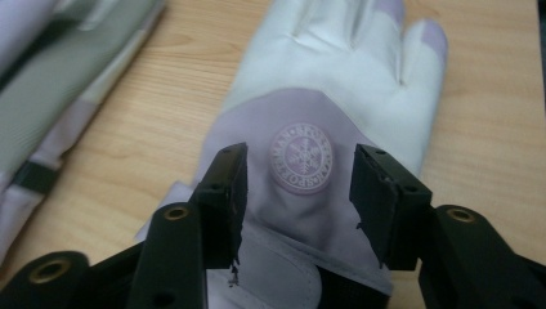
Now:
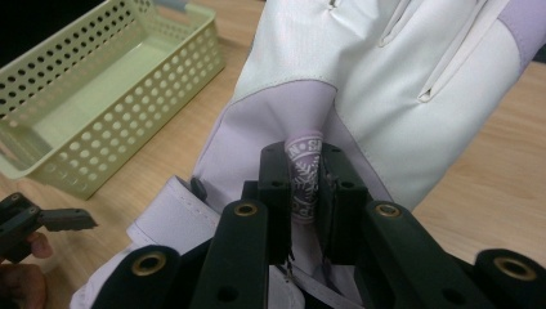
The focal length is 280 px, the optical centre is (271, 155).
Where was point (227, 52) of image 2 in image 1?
out of view
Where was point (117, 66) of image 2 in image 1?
out of view
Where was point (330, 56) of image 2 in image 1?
moved
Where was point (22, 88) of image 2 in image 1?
out of view
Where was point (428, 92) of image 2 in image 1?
moved
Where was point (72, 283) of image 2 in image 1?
out of view
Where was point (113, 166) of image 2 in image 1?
out of view
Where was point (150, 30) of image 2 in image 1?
out of view
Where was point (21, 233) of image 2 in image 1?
out of view
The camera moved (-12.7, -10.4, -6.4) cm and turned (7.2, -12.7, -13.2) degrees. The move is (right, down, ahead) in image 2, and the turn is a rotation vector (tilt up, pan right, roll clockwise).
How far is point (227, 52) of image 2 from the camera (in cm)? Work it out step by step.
In image 1: out of view, so can't triangulate
Depth by eye ~ 44.5 cm
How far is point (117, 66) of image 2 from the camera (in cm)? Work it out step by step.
In image 1: out of view, so can't triangulate
Depth by eye ~ 46.6 cm
